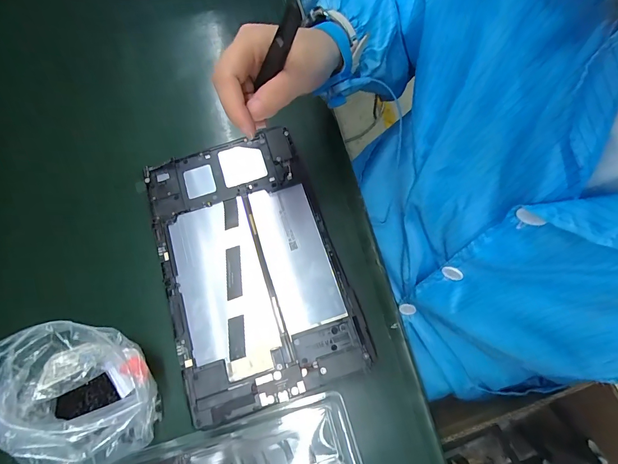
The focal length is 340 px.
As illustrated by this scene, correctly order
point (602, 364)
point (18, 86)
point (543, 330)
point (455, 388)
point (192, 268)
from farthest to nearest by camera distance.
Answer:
1. point (18, 86)
2. point (455, 388)
3. point (192, 268)
4. point (543, 330)
5. point (602, 364)

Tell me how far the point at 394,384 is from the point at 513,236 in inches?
6.04

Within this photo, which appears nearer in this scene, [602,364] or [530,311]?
[602,364]

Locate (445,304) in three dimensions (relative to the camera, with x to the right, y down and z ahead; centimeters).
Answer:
(13.8, 7.3, 34.8)

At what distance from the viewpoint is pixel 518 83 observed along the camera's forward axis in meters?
0.218

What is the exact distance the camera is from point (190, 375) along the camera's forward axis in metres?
0.281

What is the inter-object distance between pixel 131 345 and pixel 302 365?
0.145 metres

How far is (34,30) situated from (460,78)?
555mm

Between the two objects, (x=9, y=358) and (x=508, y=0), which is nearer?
(x=508, y=0)

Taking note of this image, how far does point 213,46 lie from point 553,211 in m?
0.400

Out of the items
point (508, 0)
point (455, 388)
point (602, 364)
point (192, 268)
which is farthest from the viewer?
point (455, 388)

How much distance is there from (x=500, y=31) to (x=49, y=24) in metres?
0.555

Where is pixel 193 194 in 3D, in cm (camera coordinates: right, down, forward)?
(-11.1, -3.6, 33.1)

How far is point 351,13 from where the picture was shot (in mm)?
291

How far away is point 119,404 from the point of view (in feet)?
0.890

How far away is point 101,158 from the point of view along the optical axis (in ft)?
2.120

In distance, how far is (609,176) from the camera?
19.4 centimetres

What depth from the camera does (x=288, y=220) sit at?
1.051 ft

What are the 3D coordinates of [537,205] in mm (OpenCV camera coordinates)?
(149, -17, 224)

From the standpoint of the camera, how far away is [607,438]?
0.505 m

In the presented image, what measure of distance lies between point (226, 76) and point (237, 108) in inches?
0.75

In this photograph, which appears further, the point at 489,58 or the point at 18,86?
the point at 18,86

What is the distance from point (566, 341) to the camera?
0.776 ft
